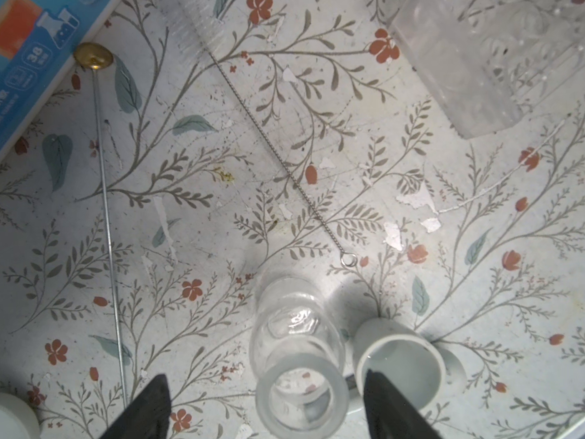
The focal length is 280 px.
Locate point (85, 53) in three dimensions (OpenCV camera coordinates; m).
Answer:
(-0.117, -0.087, 0.151)

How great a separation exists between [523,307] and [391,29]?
0.583 ft

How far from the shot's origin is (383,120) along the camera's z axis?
0.573ft

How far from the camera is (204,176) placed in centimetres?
17.2

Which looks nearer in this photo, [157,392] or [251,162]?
[157,392]

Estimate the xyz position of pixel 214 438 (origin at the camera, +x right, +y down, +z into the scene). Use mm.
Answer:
(-55, 143, 187)

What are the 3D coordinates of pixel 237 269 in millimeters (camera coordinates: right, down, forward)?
(-36, 30, 178)

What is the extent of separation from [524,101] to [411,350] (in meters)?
0.15

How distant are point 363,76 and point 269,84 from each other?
0.06 meters

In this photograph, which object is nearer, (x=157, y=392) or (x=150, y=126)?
(x=157, y=392)

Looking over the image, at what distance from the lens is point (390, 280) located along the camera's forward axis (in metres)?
0.18

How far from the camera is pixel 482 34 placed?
6.79 inches

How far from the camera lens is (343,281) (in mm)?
182

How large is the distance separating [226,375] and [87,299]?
0.10 m

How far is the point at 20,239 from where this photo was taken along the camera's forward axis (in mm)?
168

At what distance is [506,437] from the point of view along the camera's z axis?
0.646ft

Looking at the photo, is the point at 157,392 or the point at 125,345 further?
the point at 125,345

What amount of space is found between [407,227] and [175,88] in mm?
162

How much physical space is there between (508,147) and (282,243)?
0.14m

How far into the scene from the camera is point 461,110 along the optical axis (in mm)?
164

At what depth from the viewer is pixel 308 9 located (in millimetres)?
167
